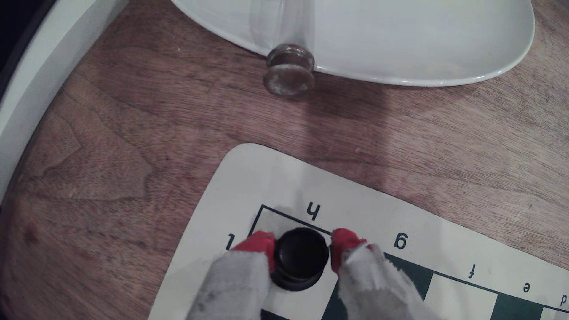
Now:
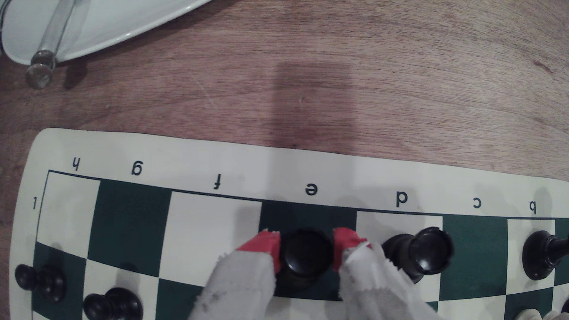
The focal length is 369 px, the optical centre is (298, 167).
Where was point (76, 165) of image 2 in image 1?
[312, 213]
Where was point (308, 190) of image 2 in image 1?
[523, 286]
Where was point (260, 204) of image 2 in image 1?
[495, 294]
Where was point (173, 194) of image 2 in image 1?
[433, 275]
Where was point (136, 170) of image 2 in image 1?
[399, 243]
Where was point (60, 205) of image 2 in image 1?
hidden
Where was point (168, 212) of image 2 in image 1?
[425, 292]
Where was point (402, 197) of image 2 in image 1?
[563, 297]
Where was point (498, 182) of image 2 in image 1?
out of view
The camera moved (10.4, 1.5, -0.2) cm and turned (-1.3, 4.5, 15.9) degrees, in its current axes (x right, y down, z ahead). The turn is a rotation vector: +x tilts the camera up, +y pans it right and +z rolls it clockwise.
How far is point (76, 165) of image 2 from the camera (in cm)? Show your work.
Same point in image 1: (312, 213)
Lens distortion: too large to triangulate
Depth by eye: about 14.3 cm
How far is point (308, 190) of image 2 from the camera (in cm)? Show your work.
Same point in image 1: (523, 286)
Lens distortion: too large to triangulate
Depth by eye: about 14.4 cm
